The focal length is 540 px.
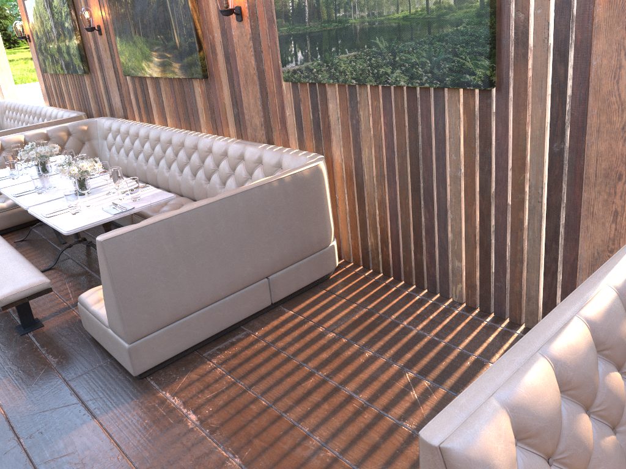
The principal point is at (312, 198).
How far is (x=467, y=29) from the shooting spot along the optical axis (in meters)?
2.71

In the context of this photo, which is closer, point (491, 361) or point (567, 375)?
point (567, 375)

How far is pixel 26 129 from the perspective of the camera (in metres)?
6.49

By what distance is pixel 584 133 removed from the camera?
8.22 feet

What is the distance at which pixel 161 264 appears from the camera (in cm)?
291

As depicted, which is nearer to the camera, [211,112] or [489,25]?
[489,25]

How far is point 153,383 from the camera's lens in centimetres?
294

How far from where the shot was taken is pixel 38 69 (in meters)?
8.25

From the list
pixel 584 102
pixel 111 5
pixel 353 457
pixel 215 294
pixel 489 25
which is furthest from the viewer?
pixel 111 5

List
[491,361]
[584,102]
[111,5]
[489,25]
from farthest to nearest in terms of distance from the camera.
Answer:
[111,5]
[491,361]
[489,25]
[584,102]

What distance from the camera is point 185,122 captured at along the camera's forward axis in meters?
5.33

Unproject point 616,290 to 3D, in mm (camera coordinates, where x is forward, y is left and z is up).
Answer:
(1802, -1011, -310)

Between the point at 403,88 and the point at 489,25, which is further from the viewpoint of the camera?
the point at 403,88

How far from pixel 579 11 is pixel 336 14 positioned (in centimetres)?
144

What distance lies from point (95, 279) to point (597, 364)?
369 cm

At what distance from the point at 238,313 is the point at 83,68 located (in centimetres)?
472

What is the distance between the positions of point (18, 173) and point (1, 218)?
885mm

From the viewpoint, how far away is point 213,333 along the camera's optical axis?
10.6 feet

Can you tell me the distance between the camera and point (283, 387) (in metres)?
2.80

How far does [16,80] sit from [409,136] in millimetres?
39751

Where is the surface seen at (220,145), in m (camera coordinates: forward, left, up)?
(4.56, 0.78, 0.45)

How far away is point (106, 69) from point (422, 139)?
455cm

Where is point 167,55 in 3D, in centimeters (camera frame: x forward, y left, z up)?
(503, 136, 133)
